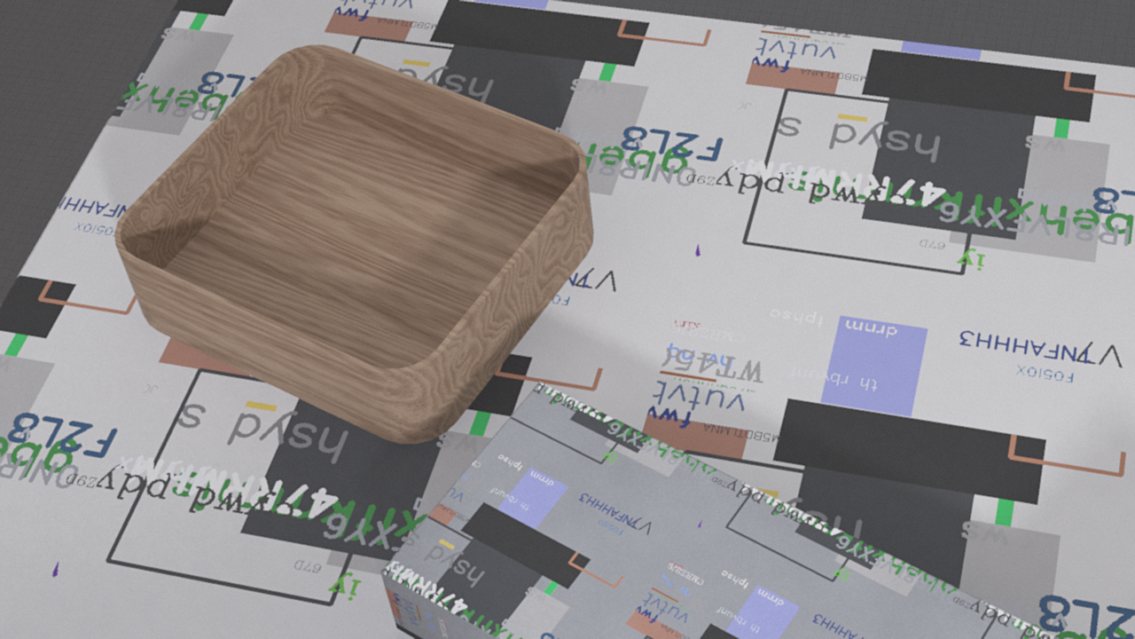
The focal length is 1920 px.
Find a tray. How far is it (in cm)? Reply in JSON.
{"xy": [360, 240], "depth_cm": 67.9}
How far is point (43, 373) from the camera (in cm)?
65.5
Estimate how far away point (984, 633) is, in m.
0.525
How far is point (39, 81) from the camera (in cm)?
189.0
